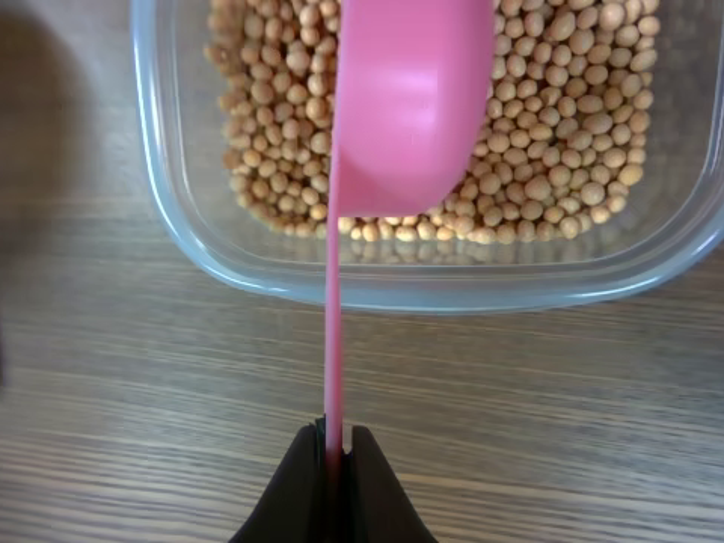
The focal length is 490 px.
Is the camera closer to point (667,248) than to point (382,427)? Write 1 for yes and 0 for no.
1
Give me the range from the camera to point (211,181). Use centimeters.
approx. 15.6 cm
Estimate the camera's range to point (187,469). Use centimeters.
approx. 25.1 cm
Which is the more distant of point (445,328) and point (234,225)?
point (445,328)
So how far away from us is point (245,371) in this picture in centimeters?
approx. 23.3 cm
If you measured straight from point (187,469) to point (667,248) with a ruler, what would you get in centimeters?
approx. 23.6 cm
